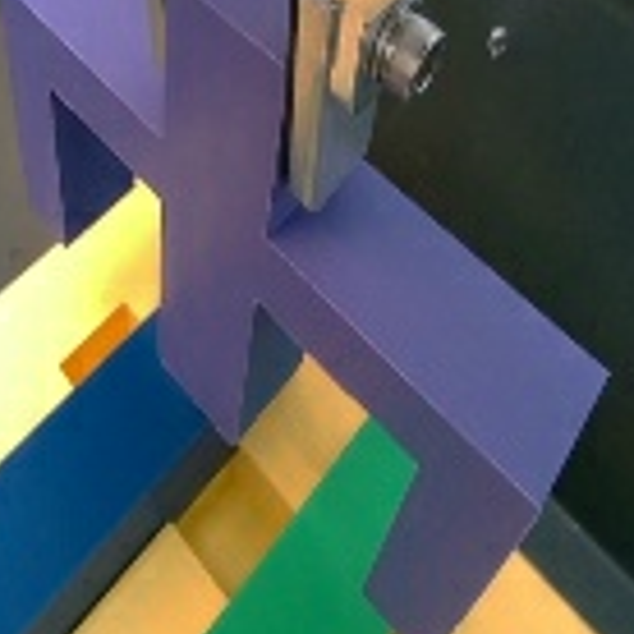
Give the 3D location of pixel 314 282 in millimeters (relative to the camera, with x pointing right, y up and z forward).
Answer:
(-1, 5, 144)

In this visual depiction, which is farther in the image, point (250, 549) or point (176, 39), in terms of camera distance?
point (250, 549)

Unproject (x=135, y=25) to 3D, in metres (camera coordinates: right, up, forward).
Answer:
(-0.045, 0.055, 0.171)

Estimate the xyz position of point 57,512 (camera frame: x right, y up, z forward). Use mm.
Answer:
(-77, -44, 209)

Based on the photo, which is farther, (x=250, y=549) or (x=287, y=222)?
(x=250, y=549)

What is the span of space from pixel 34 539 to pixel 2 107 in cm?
24.3

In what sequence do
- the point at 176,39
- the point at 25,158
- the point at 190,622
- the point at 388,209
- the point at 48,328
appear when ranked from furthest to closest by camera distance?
the point at 48,328 → the point at 190,622 → the point at 25,158 → the point at 388,209 → the point at 176,39

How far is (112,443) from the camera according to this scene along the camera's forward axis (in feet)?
0.725

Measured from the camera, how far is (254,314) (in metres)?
0.163

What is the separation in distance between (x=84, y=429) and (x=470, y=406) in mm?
132

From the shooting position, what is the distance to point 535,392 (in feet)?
0.467

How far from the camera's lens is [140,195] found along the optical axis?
299 millimetres

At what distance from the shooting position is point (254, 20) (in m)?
0.126

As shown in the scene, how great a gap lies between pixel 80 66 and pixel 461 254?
0.094 meters

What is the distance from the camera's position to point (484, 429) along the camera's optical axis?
5.37 inches

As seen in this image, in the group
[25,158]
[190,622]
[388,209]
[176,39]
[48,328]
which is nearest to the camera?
[176,39]

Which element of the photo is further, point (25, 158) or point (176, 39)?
point (25, 158)

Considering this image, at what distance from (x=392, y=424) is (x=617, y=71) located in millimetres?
168

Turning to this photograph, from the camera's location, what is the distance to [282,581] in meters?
0.212

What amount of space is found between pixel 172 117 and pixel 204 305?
0.131ft

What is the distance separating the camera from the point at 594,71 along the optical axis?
10.57 inches

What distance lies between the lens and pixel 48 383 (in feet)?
0.839

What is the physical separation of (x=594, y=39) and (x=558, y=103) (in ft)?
0.072
